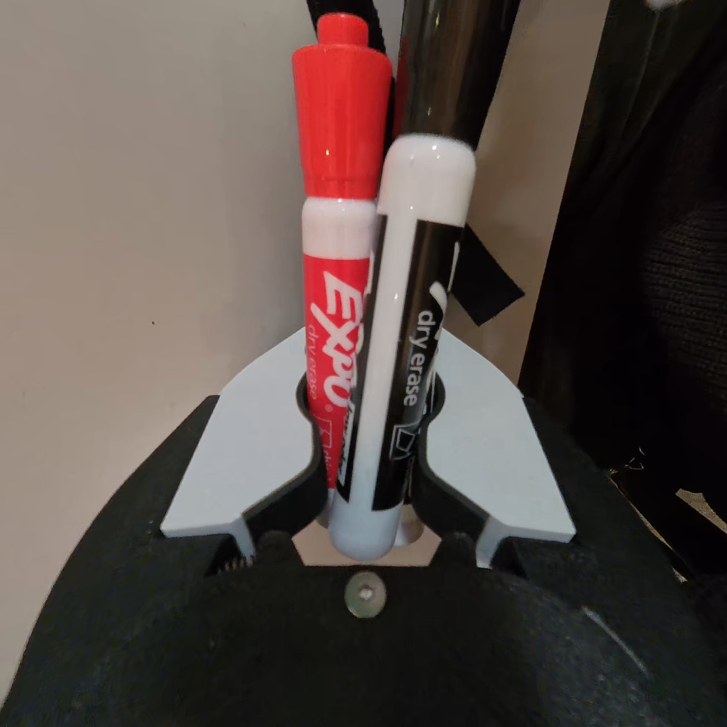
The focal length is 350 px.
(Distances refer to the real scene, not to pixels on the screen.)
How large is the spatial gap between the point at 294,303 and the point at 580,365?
0.236 m

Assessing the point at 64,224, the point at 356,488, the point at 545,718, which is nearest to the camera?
the point at 545,718

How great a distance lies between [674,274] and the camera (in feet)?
0.625

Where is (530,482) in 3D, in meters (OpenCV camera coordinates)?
(0.034, 0.024, 0.070)

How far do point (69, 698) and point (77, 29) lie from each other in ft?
0.530

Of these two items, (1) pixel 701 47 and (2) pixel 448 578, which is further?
(1) pixel 701 47

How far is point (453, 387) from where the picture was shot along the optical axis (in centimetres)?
9.5

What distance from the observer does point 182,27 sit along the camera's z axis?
4.32 inches

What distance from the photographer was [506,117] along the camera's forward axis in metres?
0.137

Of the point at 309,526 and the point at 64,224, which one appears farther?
the point at 309,526

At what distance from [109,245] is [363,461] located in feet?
0.396

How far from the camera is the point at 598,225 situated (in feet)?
0.790

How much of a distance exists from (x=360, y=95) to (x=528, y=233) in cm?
12.2

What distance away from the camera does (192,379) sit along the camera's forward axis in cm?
14.9

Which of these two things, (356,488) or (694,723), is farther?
(356,488)

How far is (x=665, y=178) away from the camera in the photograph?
20.1 centimetres

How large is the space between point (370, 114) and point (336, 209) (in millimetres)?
17

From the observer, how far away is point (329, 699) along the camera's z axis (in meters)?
0.042

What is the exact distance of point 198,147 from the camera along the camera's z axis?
122 millimetres

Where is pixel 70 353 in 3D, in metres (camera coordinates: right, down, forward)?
(-0.112, -0.004, 0.137)

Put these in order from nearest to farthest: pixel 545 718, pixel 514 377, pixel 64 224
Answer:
pixel 545 718, pixel 64 224, pixel 514 377

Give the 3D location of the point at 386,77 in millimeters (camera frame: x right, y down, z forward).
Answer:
(4, -51, 62)

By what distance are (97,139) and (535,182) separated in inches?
6.50
